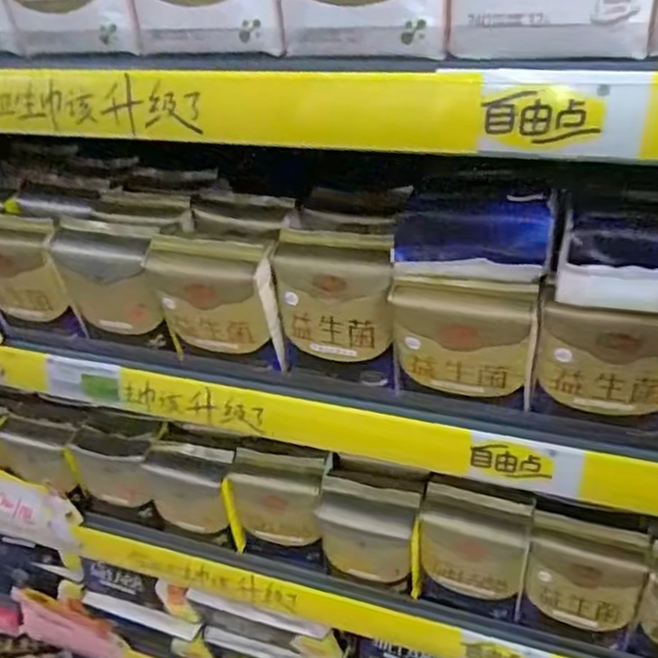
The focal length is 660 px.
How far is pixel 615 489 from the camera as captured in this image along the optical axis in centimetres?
45.4

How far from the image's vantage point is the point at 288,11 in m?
0.350

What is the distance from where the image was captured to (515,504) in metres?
0.570

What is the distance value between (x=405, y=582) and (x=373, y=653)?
0.155m

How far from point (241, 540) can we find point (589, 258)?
46.7cm

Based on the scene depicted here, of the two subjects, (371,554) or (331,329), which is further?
(371,554)

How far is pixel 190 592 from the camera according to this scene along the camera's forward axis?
0.713m

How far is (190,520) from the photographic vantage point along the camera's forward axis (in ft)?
2.195

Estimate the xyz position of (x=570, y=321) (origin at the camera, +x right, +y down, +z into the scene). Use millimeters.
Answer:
(142, -4, 387)

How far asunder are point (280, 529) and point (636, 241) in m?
0.434

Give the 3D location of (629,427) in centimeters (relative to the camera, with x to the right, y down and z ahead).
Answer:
(20.3, 6.6, 44.7)

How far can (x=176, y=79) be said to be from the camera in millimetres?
383

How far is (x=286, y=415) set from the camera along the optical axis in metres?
0.523

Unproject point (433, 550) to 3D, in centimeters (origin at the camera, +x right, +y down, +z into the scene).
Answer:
(9.1, 19.3, 57.7)

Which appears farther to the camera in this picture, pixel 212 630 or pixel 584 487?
pixel 212 630

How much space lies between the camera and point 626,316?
374 mm

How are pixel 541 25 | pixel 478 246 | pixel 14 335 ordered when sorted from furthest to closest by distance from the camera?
1. pixel 14 335
2. pixel 478 246
3. pixel 541 25

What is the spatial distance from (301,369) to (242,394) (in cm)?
5.4

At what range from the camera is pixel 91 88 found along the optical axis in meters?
0.399

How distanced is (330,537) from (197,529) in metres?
0.150

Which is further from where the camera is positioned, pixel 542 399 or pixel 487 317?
pixel 542 399

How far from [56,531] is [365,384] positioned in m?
0.458

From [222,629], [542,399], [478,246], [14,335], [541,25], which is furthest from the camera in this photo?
[222,629]
